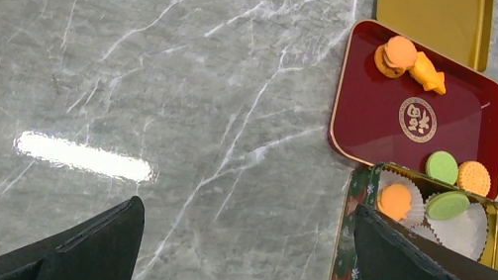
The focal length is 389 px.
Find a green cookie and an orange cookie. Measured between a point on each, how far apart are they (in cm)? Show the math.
Green cookie: pixel (447, 207), depth ~ 42.2 cm
Orange cookie: pixel (395, 201), depth ~ 41.0 cm
Offset across the image ~ 6.3 cm
Depth offset = 42.2 - 41.0 = 1.2 cm
Total distance = sqrt(offset across the image**2 + depth offset**2) = sqrt(6.3**2 + 1.2**2) = 6.4 cm
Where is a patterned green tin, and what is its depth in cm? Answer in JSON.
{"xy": [344, 271], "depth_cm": 37.1}
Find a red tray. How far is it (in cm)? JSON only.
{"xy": [383, 118], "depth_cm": 44.5}
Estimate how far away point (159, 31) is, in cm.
37.4
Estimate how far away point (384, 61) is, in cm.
44.0
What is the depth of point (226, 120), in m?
0.383
